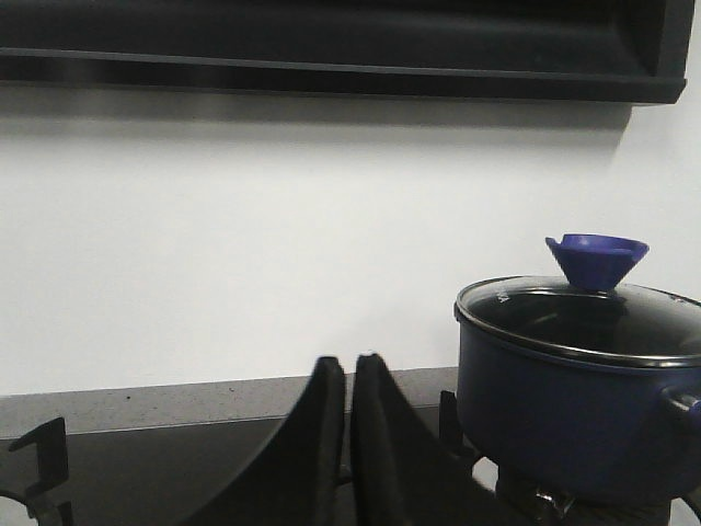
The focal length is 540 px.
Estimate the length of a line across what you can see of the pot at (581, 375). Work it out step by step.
True span ≈ 16.4 cm
Edges: (577, 235), (577, 498)
Span in the image = 498 - 235 = 263 px
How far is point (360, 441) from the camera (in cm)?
9.1
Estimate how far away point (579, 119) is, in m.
0.617
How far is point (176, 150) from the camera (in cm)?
53.8
